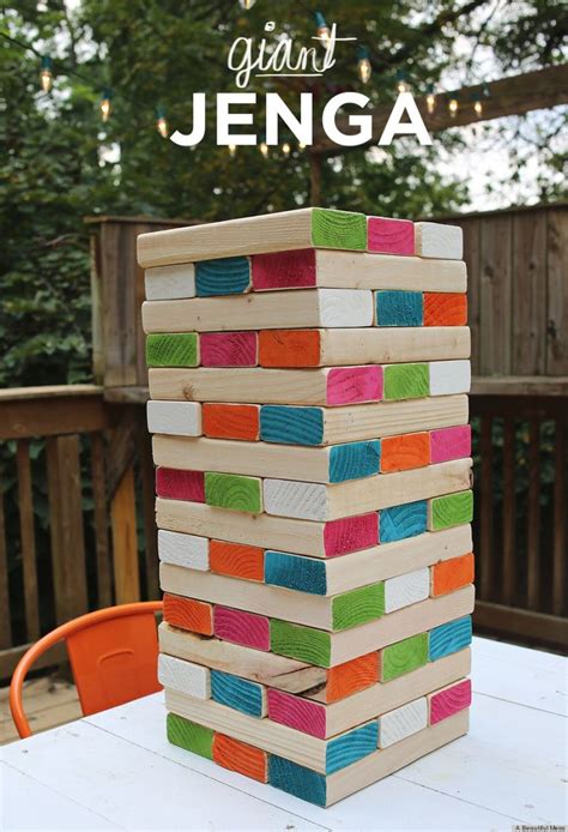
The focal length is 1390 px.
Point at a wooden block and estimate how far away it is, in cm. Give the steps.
Position in the image: (260, 311)
Edge pixels: (143, 318), (370, 306)
Span in the image = sqrt((370 - 143)^2 + (318 - 306)^2) = 227 px
Real span: about 22.9 cm
Depth = focal length * real span / span in the image = 1390 * 22.9 / 227 = 140.2 cm
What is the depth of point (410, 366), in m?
1.46
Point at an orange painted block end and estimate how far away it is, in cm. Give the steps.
Position in the image: (289, 348)
Edge pixels: (259, 348), (319, 348)
Span in the image = 319 - 259 = 60 px
Real span: about 5.9 cm
Depth = focal length * real span / span in the image = 1390 * 5.9 / 60 = 136.7 cm
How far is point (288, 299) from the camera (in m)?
1.37
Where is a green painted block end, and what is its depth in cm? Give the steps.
Position in the image: (338, 229)
Edge pixels: (312, 224), (366, 235)
Span in the image = sqrt((366 - 312)^2 + (235 - 224)^2) = 55 px
Real span: about 5.4 cm
Depth = focal length * real span / span in the image = 1390 * 5.4 / 55 = 136.5 cm
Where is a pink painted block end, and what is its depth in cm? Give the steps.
Position in the image: (284, 270)
Edge pixels: (253, 273), (315, 266)
Span in the image = sqrt((315 - 253)^2 + (273 - 266)^2) = 62 px
Real span: about 6.2 cm
Depth = focal length * real span / span in the image = 1390 * 6.2 / 62 = 139.0 cm
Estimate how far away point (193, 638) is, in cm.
150.6
